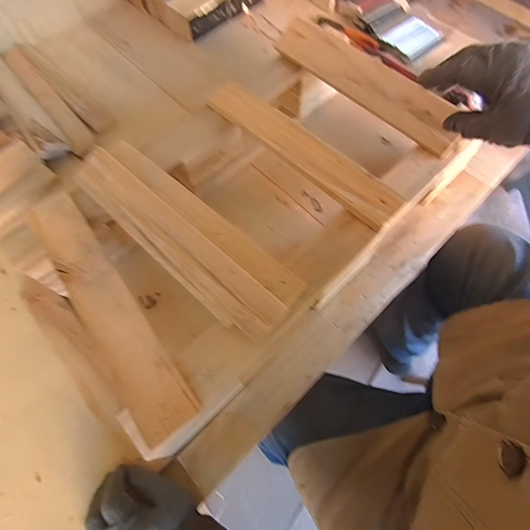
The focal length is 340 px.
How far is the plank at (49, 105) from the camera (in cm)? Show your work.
Endpoints: (0, 54), (85, 152)
True span ≈ 27.1 cm
Span in the image = sqrt((85 - 0)^2 + (152 - 54)^2) = 130 px
Depth = focal length * true span / span in the image = 340 * 27.1 / 130 = 70.9 cm
